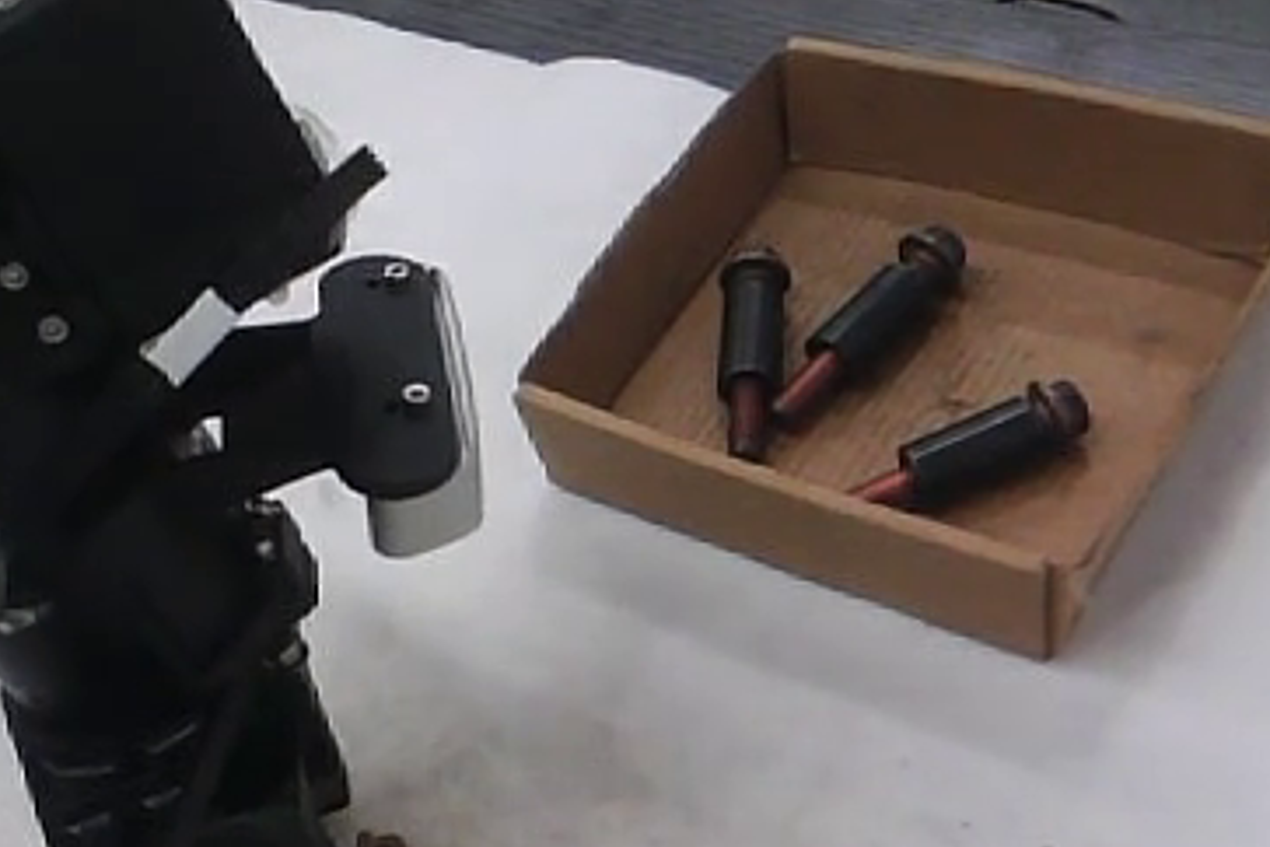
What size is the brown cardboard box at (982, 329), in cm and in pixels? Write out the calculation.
Real size ≈ 16.0 cm
Edge pixels: (641, 204), (1190, 405)
Size in pixels = √((1190 − 641)² + (405 − 204)²) = 585 px
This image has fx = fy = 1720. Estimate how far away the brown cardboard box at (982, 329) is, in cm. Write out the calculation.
Depth = focal length × real size ÷ size in pixels = 1720 × 16.0 ÷ 585 = 47.0 cm
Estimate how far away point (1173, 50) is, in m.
0.54
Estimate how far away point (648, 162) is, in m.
0.56
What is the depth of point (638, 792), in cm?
43.1
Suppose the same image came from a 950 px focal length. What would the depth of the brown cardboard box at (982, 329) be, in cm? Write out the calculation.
Depth = focal length × real size ÷ size in pixels = 950 × 16.0 ÷ 585 = 26.0 cm
